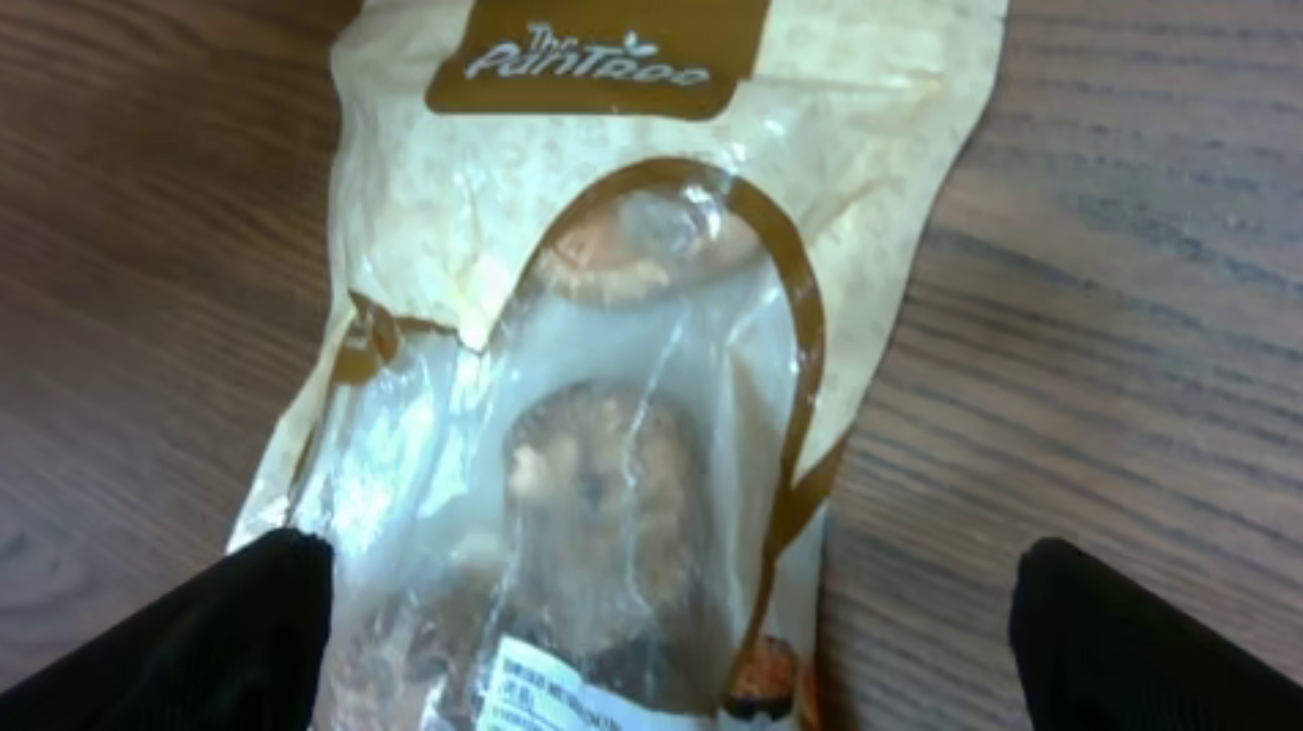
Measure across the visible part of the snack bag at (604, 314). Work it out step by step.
Physical size ≈ 12.5 cm
Endpoints: (333, 258), (874, 371)
Apparent size = √((874 - 333)² + (371 - 258)²) = 553 px
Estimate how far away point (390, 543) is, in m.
0.188
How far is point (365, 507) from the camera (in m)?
0.194
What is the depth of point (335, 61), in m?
0.224
